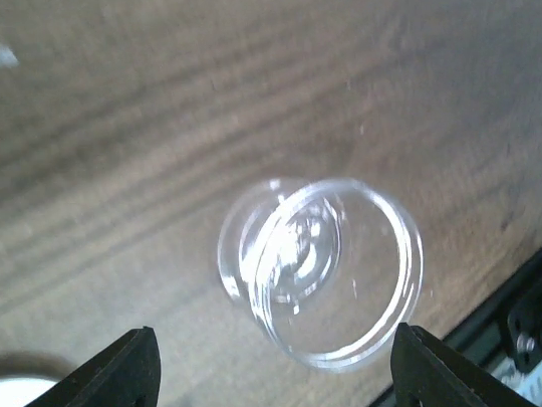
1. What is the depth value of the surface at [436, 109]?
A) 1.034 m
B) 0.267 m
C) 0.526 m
B)
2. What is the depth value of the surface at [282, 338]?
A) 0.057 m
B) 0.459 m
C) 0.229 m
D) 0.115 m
C)
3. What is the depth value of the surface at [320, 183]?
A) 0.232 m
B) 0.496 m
A)
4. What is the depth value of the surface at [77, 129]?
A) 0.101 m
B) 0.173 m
B)
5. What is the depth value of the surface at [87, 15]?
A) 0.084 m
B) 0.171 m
B)
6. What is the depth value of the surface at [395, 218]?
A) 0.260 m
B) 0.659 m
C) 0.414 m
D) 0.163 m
A)
